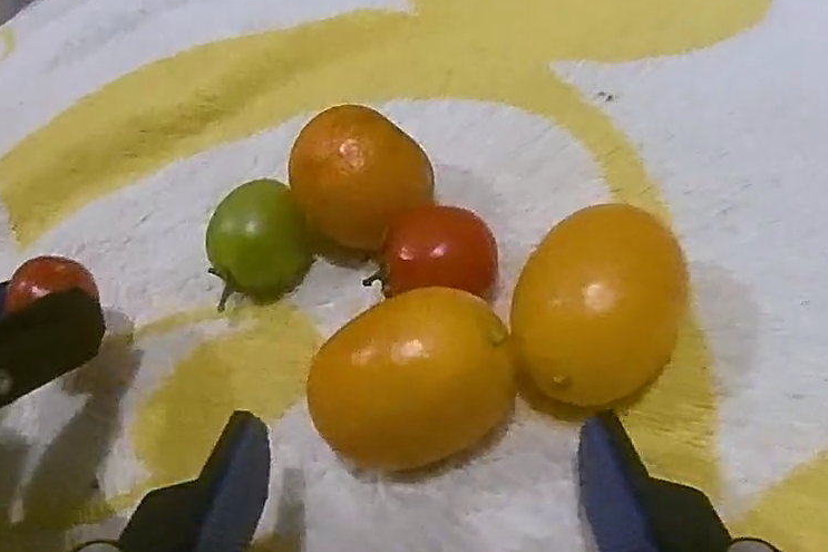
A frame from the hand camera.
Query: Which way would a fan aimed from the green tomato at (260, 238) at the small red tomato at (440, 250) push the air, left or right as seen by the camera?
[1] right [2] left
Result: [1] right
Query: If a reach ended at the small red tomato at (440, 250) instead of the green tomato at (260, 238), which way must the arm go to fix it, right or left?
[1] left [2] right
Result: [1] left
